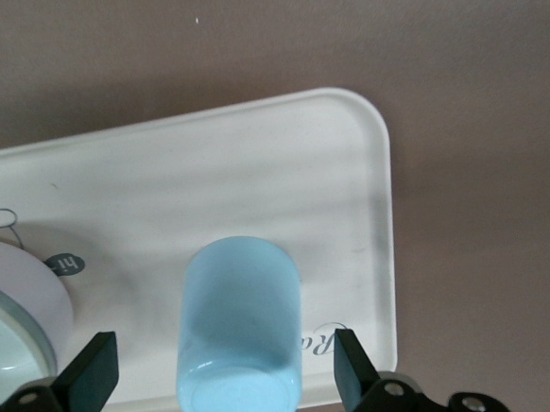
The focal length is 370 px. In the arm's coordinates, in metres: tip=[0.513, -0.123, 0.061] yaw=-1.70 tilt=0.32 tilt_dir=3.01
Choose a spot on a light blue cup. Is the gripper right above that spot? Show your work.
Light blue cup: pixel (240, 365)
Spot straight below the gripper: (227, 337)
Error right in the picture ≈ 0.006 m
Error up in the picture ≈ 0.005 m, after correcting for the viewing angle (in raw pixels, the point is below the landing spot)
Picture right, in the arm's axes = (cos(yaw), sin(yaw)) = (cos(-1.70), sin(-1.70)) = (-0.129, -0.992)
Picture up, in the arm's axes = (-sin(yaw), cos(yaw)) = (0.992, -0.129)
Move = error right × picture right + error up × picture up = 0.006 × (-0.129, -0.992) + 0.005 × (0.992, -0.129) = (0.004, -0.007) m
Target = tip + move = (0.513, -0.123) + (0.004, -0.007) = (0.517, -0.130) m
Length of the move = √(0.004² + (-0.007)²) = 0.008 m
Lined up (within 0.02 m)? 0.008 < 0.02, so yes
